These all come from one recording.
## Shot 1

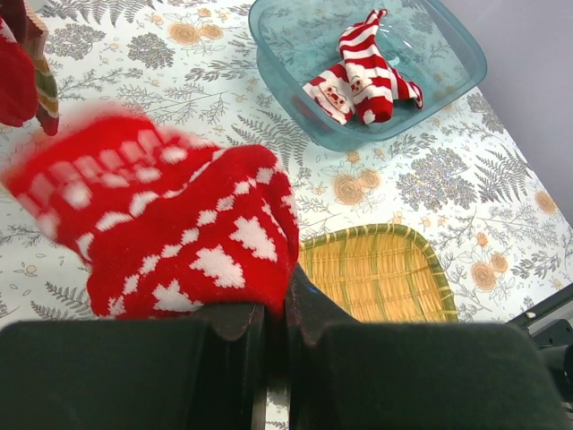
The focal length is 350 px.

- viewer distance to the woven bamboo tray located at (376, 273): 16.3in.
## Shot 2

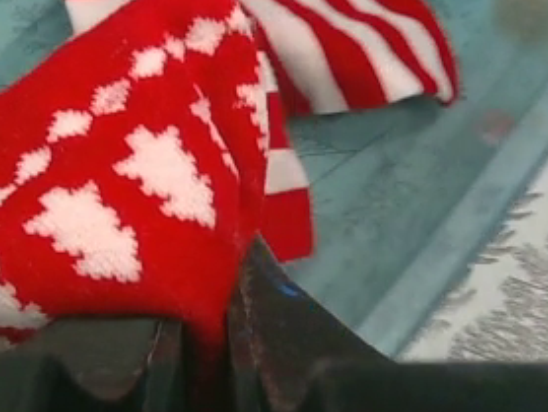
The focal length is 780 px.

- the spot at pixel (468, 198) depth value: 9.2in.
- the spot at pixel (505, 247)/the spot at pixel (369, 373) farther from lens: The spot at pixel (505, 247).
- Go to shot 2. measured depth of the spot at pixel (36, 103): 3.9in.
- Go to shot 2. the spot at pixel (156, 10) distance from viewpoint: 4.1in.
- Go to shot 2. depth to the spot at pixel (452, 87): 12.1in.
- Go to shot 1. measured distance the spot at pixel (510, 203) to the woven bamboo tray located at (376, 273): 11.6in.
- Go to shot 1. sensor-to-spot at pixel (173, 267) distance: 3.5in.
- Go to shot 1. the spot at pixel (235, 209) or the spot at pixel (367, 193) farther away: The spot at pixel (367, 193).
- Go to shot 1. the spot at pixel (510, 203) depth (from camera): 21.5in.
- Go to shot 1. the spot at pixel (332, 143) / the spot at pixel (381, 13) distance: 9.8in.
